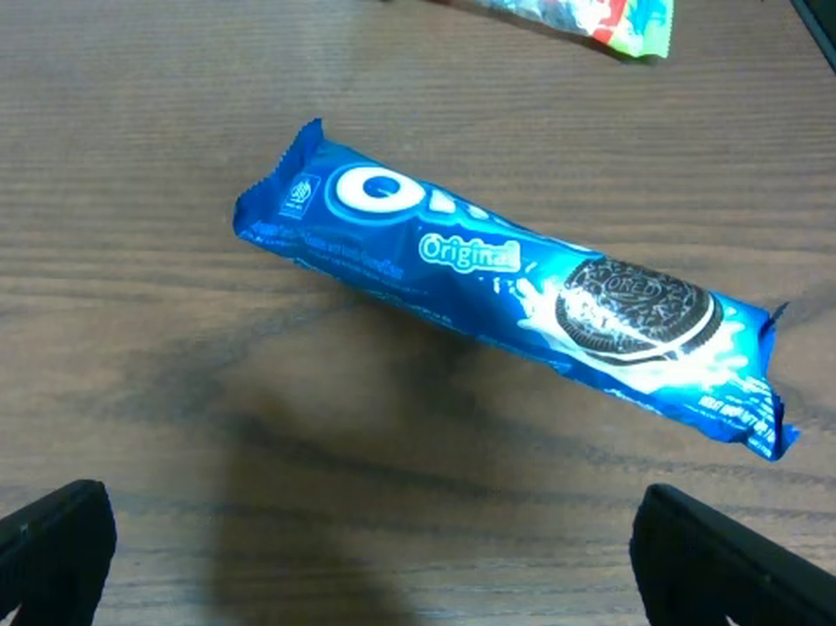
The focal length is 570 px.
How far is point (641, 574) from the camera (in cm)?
9.3
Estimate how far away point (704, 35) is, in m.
0.263
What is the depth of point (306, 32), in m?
0.267
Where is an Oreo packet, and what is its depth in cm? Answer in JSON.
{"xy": [660, 340], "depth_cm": 16.6}
